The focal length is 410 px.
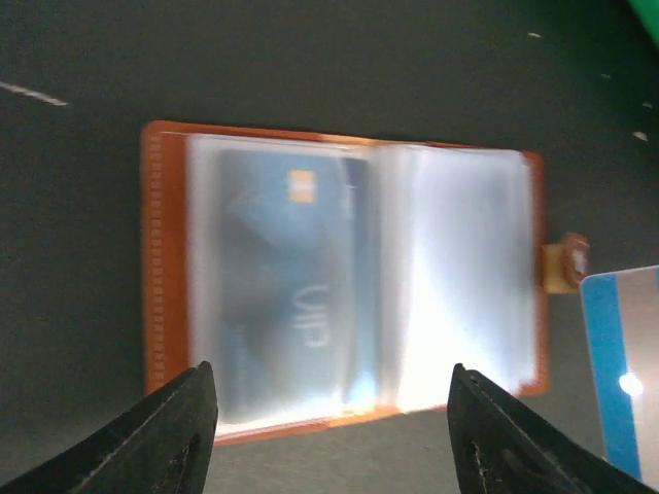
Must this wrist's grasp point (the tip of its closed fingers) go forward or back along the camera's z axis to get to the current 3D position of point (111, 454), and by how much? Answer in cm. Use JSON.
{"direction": "back", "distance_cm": 4.0}

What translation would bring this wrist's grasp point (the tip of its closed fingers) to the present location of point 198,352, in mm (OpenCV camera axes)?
(-42, -1, 31)

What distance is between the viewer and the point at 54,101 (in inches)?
4.79

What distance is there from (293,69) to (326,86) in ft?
0.044

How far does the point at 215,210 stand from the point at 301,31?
7.5cm

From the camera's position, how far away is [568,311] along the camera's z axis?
0.608 feet

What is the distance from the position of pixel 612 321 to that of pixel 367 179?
0.279 feet

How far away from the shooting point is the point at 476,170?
0.158 m

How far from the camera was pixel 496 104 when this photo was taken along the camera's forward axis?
176mm

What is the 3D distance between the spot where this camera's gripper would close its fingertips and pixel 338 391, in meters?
0.049

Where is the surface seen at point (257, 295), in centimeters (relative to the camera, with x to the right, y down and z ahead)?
(-2.4, 1.5, 13.2)

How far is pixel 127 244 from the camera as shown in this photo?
0.127 m

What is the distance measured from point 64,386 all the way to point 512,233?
167mm

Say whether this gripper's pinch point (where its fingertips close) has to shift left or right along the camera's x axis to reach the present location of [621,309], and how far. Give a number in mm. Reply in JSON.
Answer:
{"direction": "right", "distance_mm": 74}

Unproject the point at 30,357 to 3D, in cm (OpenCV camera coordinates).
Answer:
(-8.8, 3.2, 11.7)

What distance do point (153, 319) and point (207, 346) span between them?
0.019 m

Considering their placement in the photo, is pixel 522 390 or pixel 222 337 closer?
pixel 222 337

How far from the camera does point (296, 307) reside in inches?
5.35

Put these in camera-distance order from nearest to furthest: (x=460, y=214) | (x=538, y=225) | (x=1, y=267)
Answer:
1. (x=1, y=267)
2. (x=460, y=214)
3. (x=538, y=225)

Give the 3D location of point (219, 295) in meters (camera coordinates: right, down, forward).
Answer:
(-0.035, 0.014, 0.128)

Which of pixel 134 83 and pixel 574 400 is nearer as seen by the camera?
pixel 134 83

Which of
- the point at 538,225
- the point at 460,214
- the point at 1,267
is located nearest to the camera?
the point at 1,267

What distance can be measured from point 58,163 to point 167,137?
1.29 inches

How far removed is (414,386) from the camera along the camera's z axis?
14.8 cm

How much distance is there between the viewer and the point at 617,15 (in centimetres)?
20.3

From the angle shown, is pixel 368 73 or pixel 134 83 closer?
pixel 134 83

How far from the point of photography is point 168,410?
2.80 inches
